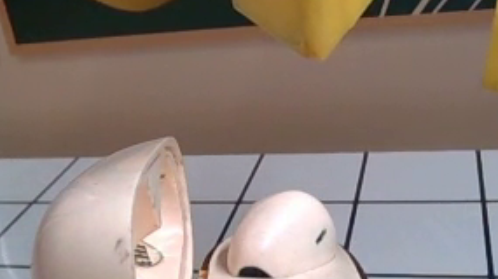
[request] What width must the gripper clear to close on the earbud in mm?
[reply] 15 mm.
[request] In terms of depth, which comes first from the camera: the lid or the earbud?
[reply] The lid.
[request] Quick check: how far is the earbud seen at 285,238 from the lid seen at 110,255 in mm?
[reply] 32 mm.
